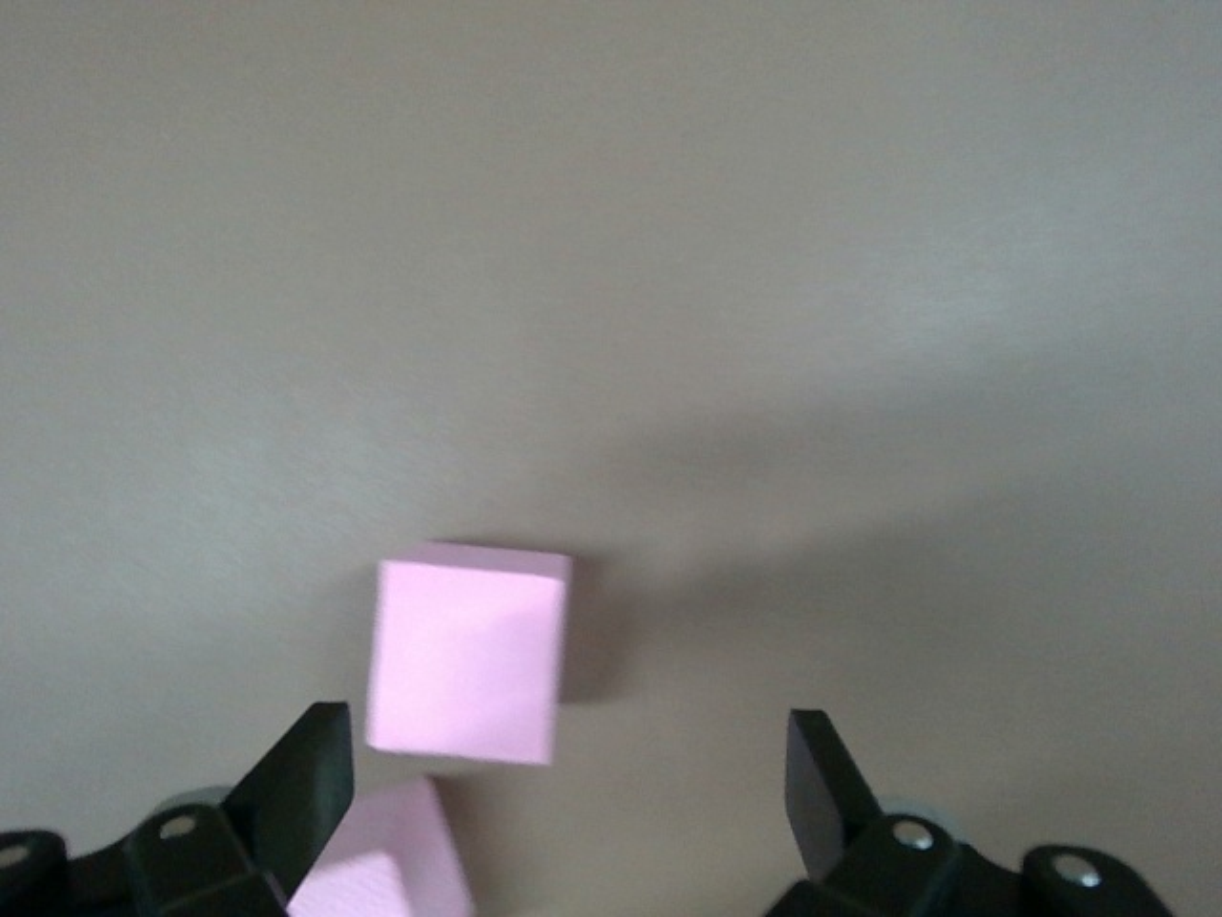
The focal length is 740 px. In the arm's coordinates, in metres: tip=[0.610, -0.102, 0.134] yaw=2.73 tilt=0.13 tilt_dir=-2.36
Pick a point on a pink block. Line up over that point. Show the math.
Pink block: pixel (468, 631)
Spot straight below the gripper: (576, 630)
Gap right in the picture ≈ -0.035 m
Gap up in the picture ≈ 0.012 m
Picture right, in the arm's axes = (cos(yaw), sin(yaw)) = (cos(2.73), sin(2.73)) = (-0.916, 0.400)
Picture up, in the arm's axes = (-sin(yaw), cos(yaw)) = (-0.400, -0.916)
Move = gap right × picture right + gap up × picture up = -0.035 × (-0.916, 0.400) + 0.012 × (-0.400, -0.916) = (0.027, -0.025) m
Goal = tip + move = (0.610, -0.102) + (0.027, -0.025) = (0.637, -0.127) m
Distance to move = √(0.027² + (-0.025)²) = 0.037 m
Lined up already (within 0.02 m)? 0.037 ≥ 0.02, so no
